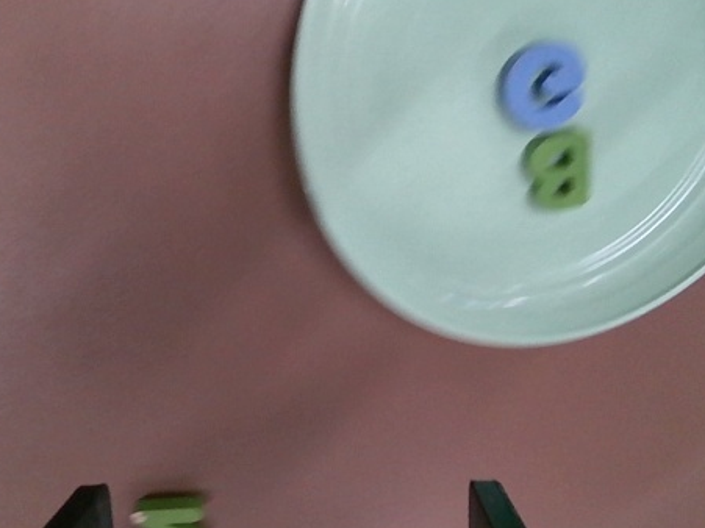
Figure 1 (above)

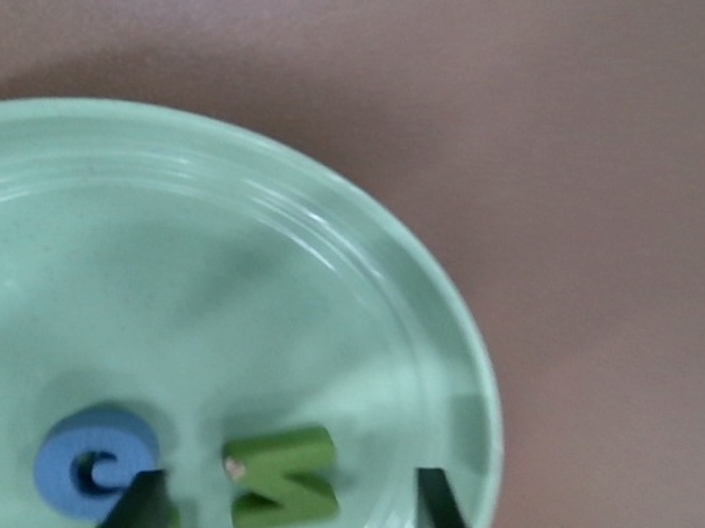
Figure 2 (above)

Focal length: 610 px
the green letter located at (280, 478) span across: 2.6 cm
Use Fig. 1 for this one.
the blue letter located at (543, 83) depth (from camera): 21.7 cm
